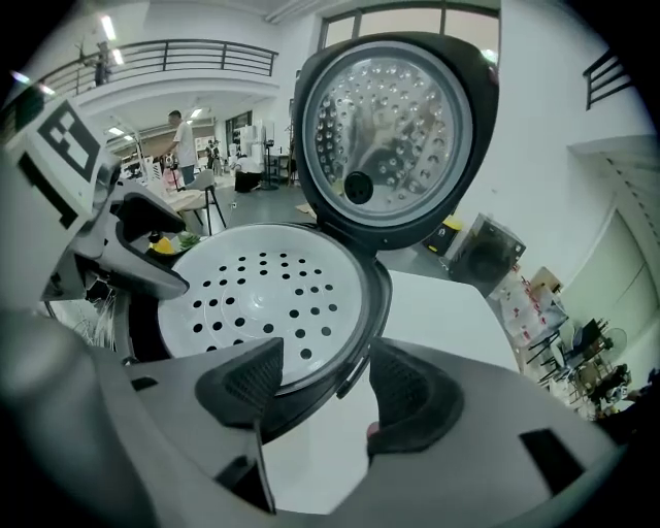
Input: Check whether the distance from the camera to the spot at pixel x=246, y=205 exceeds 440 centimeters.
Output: no
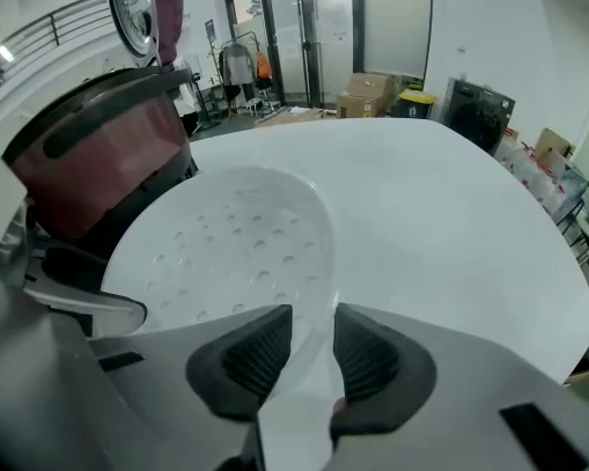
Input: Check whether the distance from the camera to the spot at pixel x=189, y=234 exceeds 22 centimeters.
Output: no
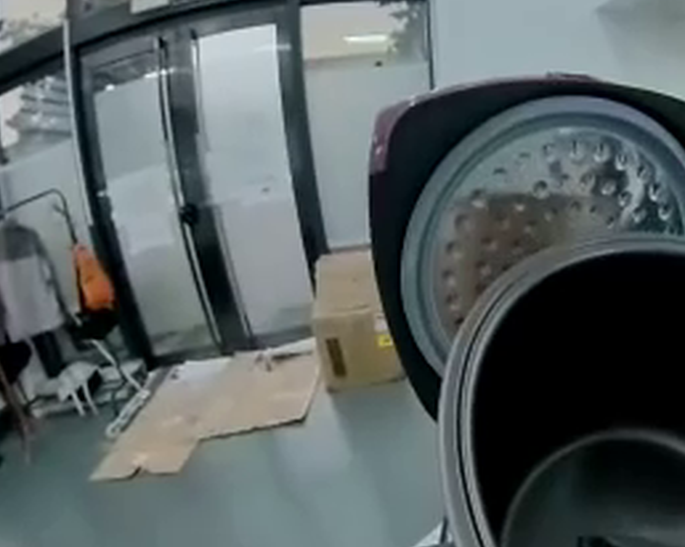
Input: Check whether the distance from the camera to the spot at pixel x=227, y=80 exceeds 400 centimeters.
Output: no
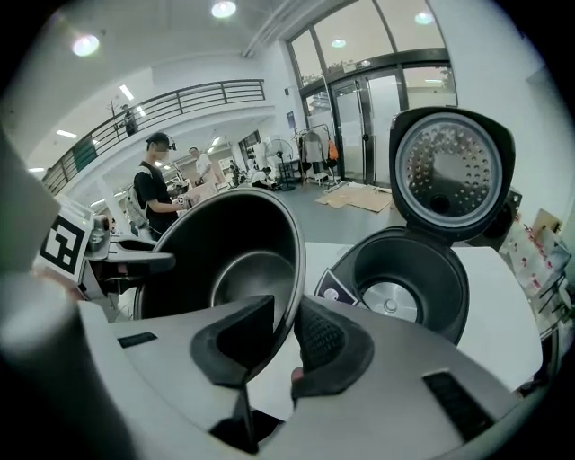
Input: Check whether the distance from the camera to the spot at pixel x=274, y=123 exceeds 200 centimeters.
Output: yes
